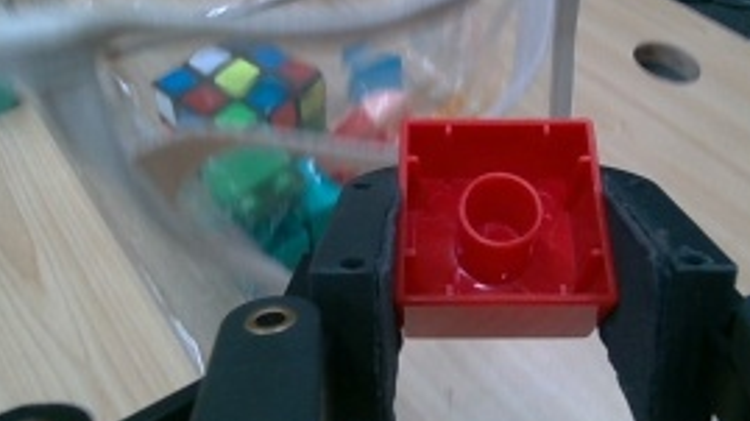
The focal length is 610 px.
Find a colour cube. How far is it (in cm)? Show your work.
Location: (243, 85)
Edge pixels: (154, 87), (324, 87)
Size in the image = 324 - 154 = 170 px
Real size ≈ 7.5 cm
Distance = focal length * real size / size in the image = 610 * 7.5 / 170 = 26.9 cm
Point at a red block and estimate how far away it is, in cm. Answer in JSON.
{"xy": [506, 266], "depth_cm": 9.3}
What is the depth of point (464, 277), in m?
0.096
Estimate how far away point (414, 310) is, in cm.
8.7
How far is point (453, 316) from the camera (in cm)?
9.0
